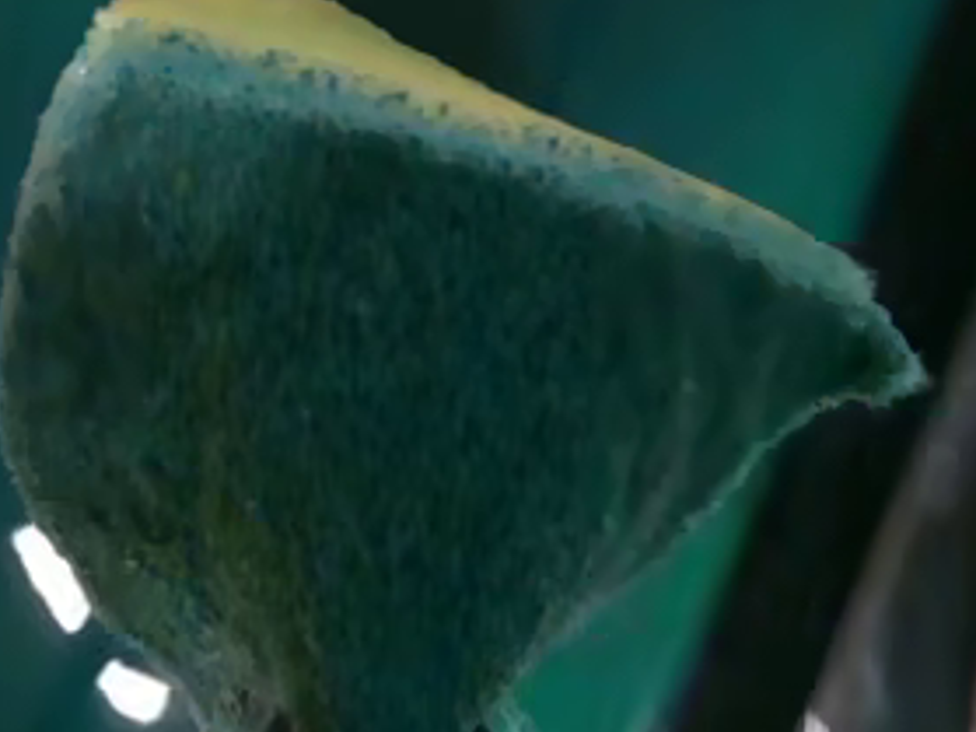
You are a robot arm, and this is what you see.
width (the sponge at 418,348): 0.06 m
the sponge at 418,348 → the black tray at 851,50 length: 0.16 m
